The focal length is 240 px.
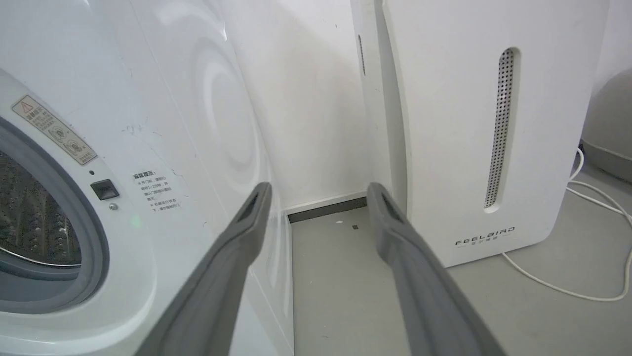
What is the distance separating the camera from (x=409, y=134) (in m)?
0.414

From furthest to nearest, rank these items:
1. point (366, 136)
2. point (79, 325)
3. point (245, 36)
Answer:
point (366, 136), point (245, 36), point (79, 325)

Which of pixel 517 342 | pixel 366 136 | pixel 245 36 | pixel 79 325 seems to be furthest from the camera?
pixel 366 136

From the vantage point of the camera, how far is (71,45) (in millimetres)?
186

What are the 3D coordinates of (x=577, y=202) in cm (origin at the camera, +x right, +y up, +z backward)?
(78.3, -8.1, -69.0)

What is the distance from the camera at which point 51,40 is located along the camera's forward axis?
0.183 m

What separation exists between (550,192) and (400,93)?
41.9 cm

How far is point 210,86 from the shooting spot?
0.390 m

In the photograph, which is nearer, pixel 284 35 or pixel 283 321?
pixel 283 321

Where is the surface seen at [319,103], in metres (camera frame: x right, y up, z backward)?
(0.013, 0.222, -0.749)

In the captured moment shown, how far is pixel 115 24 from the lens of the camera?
0.191 metres

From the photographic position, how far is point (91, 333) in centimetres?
37.0

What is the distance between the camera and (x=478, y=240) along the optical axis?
555 millimetres

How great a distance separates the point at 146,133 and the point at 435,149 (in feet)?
1.386

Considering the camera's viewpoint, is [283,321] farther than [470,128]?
Yes

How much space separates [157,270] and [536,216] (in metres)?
0.738

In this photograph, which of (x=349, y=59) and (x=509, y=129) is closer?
(x=509, y=129)

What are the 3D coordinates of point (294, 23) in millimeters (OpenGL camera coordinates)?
(-58, 413, -655)

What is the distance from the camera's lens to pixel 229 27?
2.100 ft

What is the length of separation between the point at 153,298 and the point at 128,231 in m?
0.101

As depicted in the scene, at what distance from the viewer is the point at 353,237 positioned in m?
0.787

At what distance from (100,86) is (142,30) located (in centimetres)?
7.2

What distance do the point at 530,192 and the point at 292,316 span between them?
0.590m
